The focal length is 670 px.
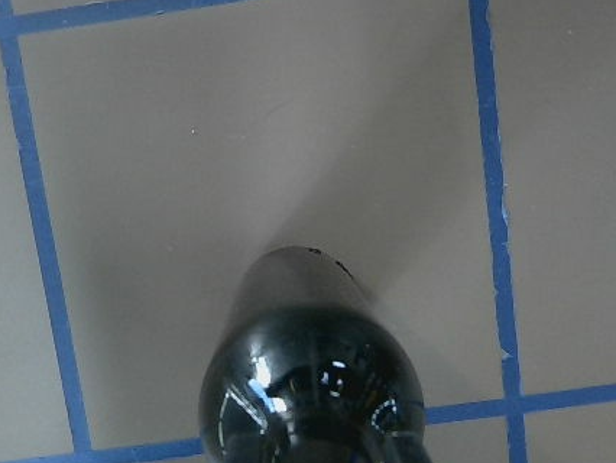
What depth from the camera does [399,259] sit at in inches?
14.13

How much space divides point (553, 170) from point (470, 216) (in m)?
0.05

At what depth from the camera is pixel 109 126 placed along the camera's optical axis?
34.4 centimetres

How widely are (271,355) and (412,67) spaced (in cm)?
19.9

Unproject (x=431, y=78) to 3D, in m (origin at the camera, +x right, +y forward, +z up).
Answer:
(0.063, 0.345, 0.078)

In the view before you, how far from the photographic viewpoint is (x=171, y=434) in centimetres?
37.0

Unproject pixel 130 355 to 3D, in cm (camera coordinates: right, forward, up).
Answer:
(-9.7, 36.3, -6.8)

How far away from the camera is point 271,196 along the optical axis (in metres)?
0.35

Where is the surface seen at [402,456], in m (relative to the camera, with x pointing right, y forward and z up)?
(0.021, 0.148, -0.049)

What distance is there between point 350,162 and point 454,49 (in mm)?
78

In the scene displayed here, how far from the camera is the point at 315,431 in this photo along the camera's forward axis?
6.69 inches

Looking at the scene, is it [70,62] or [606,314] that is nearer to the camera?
[70,62]

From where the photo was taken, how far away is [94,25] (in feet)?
1.10

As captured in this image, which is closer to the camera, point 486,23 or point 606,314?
point 486,23

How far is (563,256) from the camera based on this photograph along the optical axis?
1.185 feet

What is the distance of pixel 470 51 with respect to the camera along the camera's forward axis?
344 millimetres

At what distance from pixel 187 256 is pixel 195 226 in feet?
0.06

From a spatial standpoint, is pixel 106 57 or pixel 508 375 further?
pixel 508 375

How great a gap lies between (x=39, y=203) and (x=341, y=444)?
0.25 m

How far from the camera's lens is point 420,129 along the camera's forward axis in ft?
1.15

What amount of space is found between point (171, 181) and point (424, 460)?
23.9 cm
